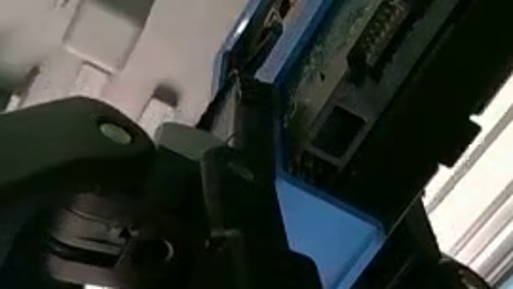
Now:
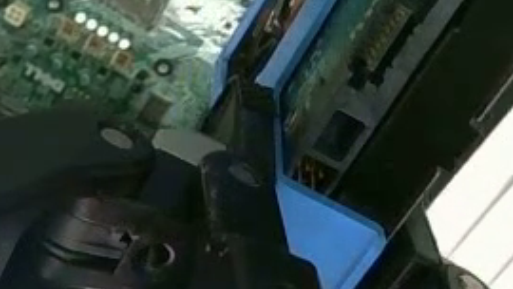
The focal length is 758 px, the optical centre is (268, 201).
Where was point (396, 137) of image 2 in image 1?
moved
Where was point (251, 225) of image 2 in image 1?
on the gripper
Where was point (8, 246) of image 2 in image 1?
on the gripper
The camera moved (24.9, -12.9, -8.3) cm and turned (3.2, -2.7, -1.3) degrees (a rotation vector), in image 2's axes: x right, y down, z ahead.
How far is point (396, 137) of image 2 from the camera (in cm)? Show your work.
Match in image 1: it moved, so can't triangulate
Estimated depth ≈ 12.9 cm
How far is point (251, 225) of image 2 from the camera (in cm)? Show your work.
Match in image 1: it moves with the camera, so can't triangulate
Estimated depth ≈ 10.3 cm
